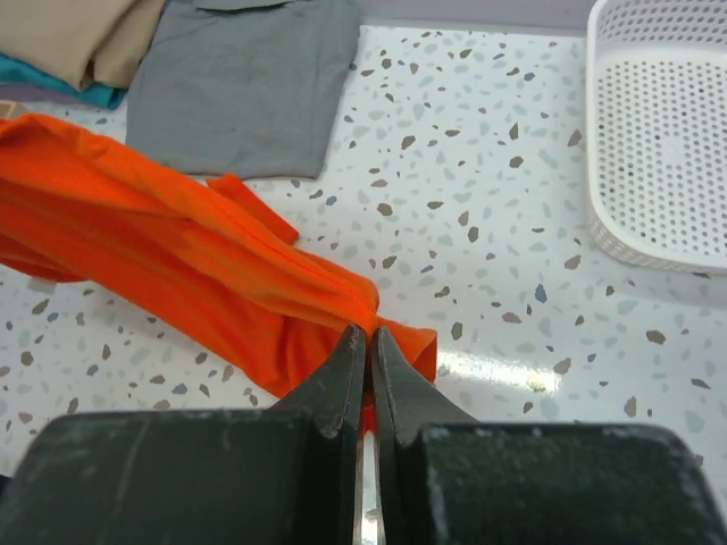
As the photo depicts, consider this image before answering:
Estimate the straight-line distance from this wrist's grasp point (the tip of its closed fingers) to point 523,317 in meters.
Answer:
0.384

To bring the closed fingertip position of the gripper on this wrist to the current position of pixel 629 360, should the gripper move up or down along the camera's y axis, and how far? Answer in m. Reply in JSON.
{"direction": "down", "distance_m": 0.067}

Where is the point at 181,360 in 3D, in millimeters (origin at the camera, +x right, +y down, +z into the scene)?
(-228, 96, 529)

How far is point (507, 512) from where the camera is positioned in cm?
2.9

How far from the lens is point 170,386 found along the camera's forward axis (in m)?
0.520

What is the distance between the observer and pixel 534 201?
536mm

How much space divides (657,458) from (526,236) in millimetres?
521

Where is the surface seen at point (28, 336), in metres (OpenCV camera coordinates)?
(-0.442, 0.073, 0.567)

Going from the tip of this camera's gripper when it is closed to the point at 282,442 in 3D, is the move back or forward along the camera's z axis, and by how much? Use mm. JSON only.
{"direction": "back", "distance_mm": 117}

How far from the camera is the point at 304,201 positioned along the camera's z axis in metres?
0.578

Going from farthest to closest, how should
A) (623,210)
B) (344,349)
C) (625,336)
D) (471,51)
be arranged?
1. (471,51)
2. (623,210)
3. (625,336)
4. (344,349)

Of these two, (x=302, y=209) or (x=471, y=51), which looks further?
(x=471, y=51)

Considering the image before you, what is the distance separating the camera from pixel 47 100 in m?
0.694

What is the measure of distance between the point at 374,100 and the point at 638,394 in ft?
1.585

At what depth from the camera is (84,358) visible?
0.546 m

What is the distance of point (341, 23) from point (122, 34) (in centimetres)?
31.7

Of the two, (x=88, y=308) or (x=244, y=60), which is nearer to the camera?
(x=88, y=308)

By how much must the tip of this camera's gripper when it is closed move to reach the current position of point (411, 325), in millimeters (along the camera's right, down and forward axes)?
(46, 34, 358)

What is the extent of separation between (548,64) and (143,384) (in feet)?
2.165

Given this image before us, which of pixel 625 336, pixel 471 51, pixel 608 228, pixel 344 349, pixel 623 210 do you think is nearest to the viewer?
pixel 344 349

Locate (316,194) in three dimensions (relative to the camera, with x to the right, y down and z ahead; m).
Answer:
(-0.073, -0.110, 0.579)

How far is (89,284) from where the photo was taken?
58.1cm

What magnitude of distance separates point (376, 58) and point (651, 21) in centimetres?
35.1

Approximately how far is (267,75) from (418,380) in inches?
25.59

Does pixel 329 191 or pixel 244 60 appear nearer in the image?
pixel 329 191

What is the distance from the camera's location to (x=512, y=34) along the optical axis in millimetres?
621

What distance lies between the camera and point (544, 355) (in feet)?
1.566
